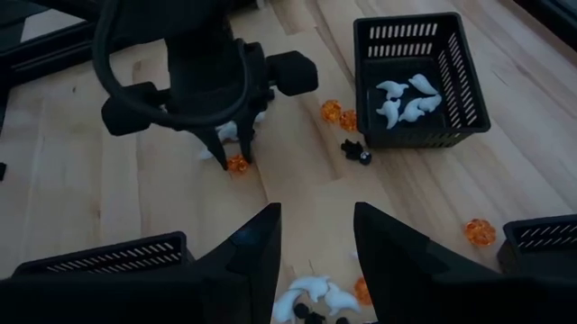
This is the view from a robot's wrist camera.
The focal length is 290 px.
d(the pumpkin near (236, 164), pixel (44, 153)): 26.3 centimetres
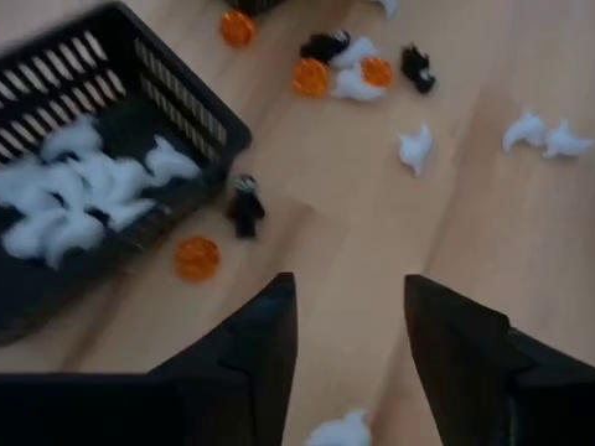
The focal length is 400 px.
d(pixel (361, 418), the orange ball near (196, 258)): 11.2 centimetres
